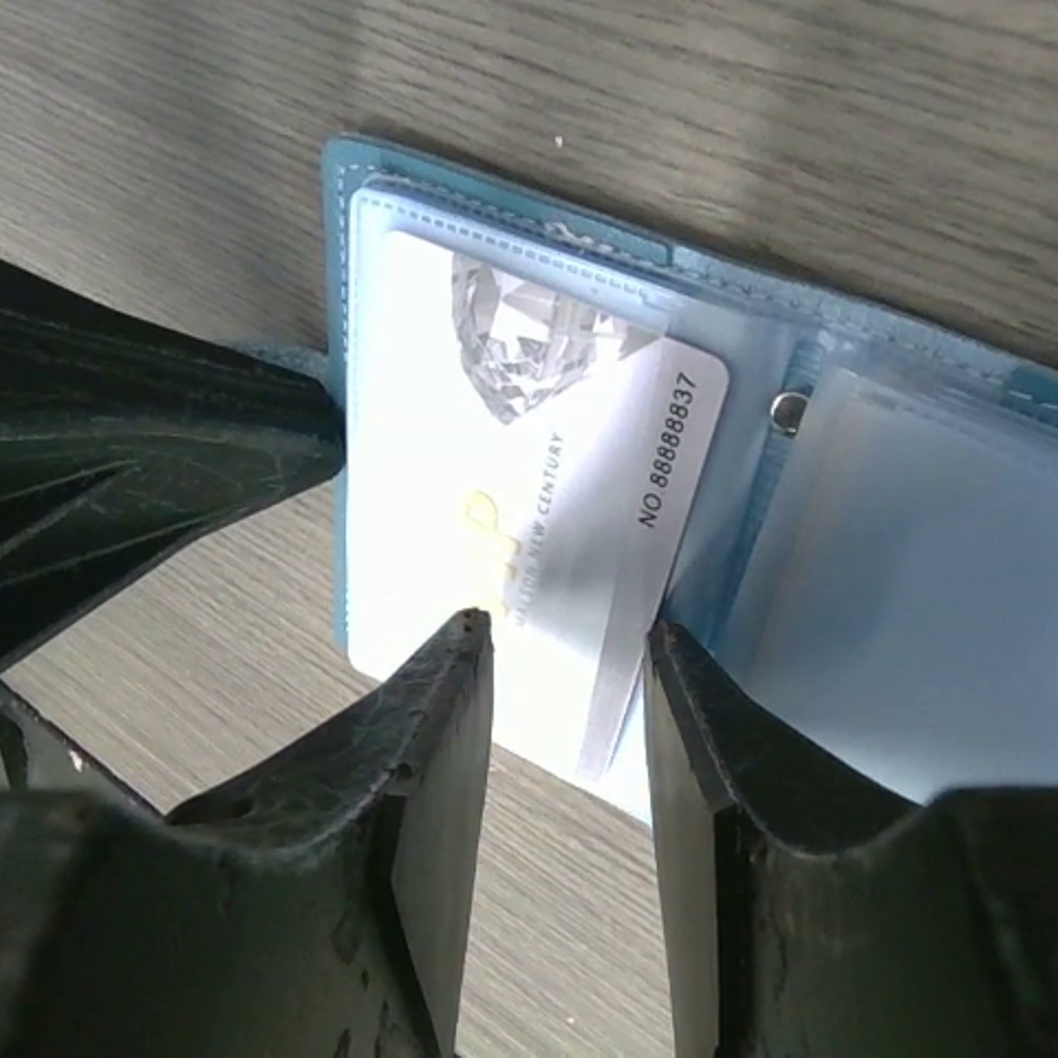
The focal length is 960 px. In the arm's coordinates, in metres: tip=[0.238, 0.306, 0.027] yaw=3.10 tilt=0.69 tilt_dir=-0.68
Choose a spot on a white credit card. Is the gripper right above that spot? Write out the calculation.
White credit card: pixel (523, 474)
Going straight down, the gripper lands at: (585, 623)
Offset right in the picture ≈ -0.010 m
Offset up in the picture ≈ 0.025 m
Picture right, in the arm's axes = (cos(yaw), sin(yaw)) = (cos(3.10), sin(3.10)) = (-0.999, 0.042)
Picture up, in the arm's axes = (-sin(yaw), cos(yaw)) = (-0.042, -0.999)
Move = offset right × picture right + offset up × picture up = -0.010 × (-0.999, 0.042) + 0.025 × (-0.042, -0.999) = (0.009, -0.025) m
Target = tip + move = (0.238, 0.306) + (0.009, -0.025) = (0.247, 0.281) m
Length of the move = √(0.009² + (-0.025)²) = 0.027 m
Lined up (within 0.02 m)? 0.027 ≥ 0.02, so no
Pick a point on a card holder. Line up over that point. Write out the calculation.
Card holder: pixel (1030, 585)
Going straight down, the gripper lands at: (585, 623)
Offset right in the picture ≈ 0.062 m
Offset up in the picture ≈ 0.027 m
Picture right, in the arm's axes = (cos(yaw), sin(yaw)) = (cos(3.10), sin(3.10)) = (-0.999, 0.042)
Picture up, in the arm's axes = (-sin(yaw), cos(yaw)) = (-0.042, -0.999)
Move = offset right × picture right + offset up × picture up = 0.062 × (-0.999, 0.042) + 0.027 × (-0.042, -0.999) = (-0.063, -0.024) m
Target = tip + move = (0.238, 0.306) + (-0.063, -0.024) = (0.175, 0.282) m
Length of the move = √((-0.063)² + (-0.024)²) = 0.067 m
Lined up to begin with (within 0.02 m)? 0.067 ≥ 0.02, so no
